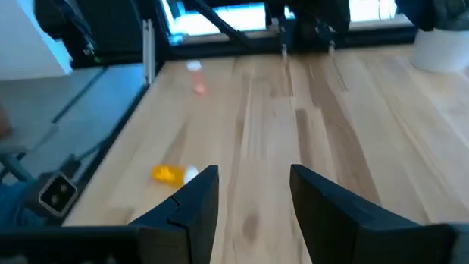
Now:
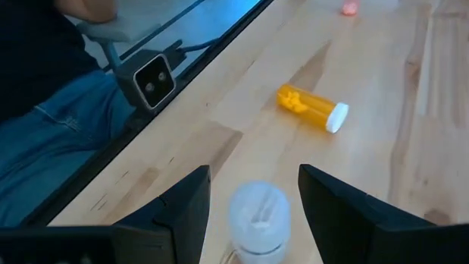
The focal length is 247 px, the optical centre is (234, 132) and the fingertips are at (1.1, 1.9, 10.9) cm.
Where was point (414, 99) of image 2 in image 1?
[240, 149]
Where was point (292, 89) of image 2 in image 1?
[162, 166]
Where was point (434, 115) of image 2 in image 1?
[251, 155]
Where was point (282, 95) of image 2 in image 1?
[156, 172]
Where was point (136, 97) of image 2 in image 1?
[44, 211]
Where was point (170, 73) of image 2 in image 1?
[69, 182]
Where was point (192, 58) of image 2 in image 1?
[86, 163]
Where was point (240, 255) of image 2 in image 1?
out of view
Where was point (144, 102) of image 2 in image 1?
[52, 212]
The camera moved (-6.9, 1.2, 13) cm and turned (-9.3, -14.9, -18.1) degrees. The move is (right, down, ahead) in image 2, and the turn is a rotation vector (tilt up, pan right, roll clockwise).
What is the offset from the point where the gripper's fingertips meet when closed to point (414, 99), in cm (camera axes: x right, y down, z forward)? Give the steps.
In image 1: (240, 149)
Lens distortion: small
Without the rotation = (240, 149) rotated by (9.3, 14.9, 18.1) degrees = (306, 121)
Disparity in x = 306 - 414 = -108 px
Pixels from centre = 306 - 234 = 72 px
Depth = (focal length * move right - pixels from centre * move ahead) / disparity = (247 * (-6.9) - 72 * 13) / (-108) = (-1704.3 - 936) / (-108) = -2640.3 / (-108) = 24.4 cm
Right of the camera ≈ 18.0 cm
Down from the camera ≈ -3.3 cm
From the fingertips = (right, down, depth) - fingertips = (18.0, -3.3, 24.4) - (1.1, 1.9, 10.9) = (16.9, -5.2, 13.5) cm
Between the fingers? no
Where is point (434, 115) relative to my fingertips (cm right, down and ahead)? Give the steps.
In image 1: (251, 155)
Lens distortion: small
Without the rotation = (251, 155) rotated by (9.3, 14.9, 18.1) degrees = (315, 130)
Disparity in x = 315 - 434 = -119 px
Pixels from centre = 315 - 234 = 81 px
Depth = (focal length * move right - pixels from centre * move ahead) / disparity = (247 * (-6.9) - 81 * 13) / (-119) = (-1704.3 - 1053) / (-119) = -2757.3 / (-119) = 23.2 cm
Right of the camera ≈ 19.1 cm
Down from the camera ≈ -1.6 cm
From the fingertips = (right, down, depth) - fingertips = (19.1, -1.6, 23.2) - (1.1, 1.9, 10.9) = (18.0, -3.5, 12.3) cm
Between the fingers? no
